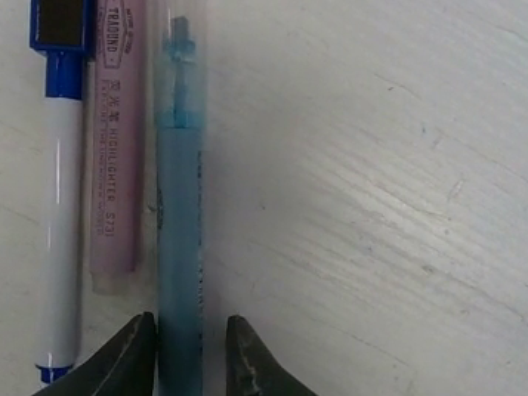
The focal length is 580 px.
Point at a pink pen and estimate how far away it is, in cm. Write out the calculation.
Location: (126, 34)
Opposite edges: (96, 97), (146, 98)
Apparent size = √((146 - 96)² + (98 - 97)²) = 50 px
True size ≈ 1.2 cm
Depth = focal length × true size / apparent size = 580 × 1.2 / 50 = 13.9 cm
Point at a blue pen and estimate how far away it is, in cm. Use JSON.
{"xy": [178, 50], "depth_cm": 13.7}
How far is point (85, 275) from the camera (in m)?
0.150
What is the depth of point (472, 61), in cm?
13.7
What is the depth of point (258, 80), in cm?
14.1
